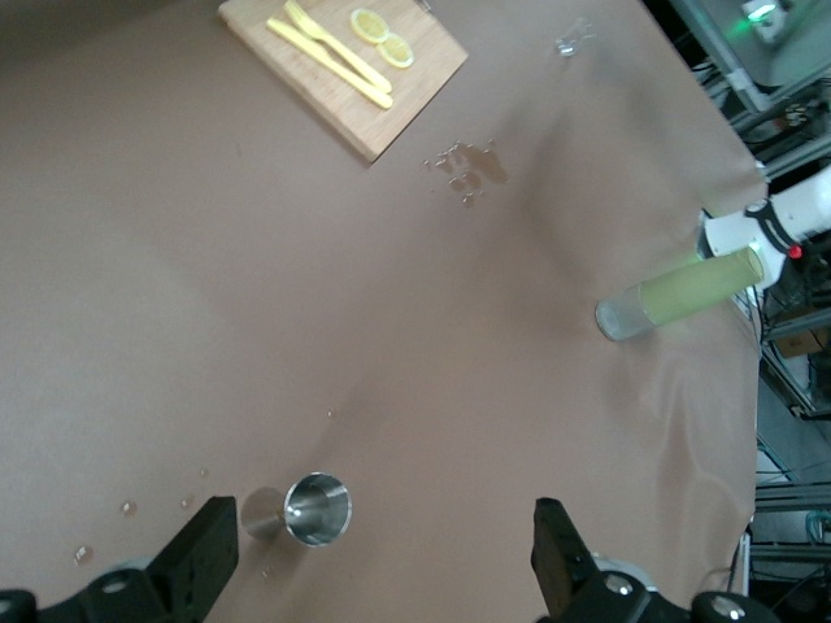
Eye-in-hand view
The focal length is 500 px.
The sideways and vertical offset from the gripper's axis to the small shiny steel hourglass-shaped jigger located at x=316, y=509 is 0.08 meters to the left and 0.13 meters down.
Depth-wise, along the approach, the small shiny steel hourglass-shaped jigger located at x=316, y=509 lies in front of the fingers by 0.26 meters.
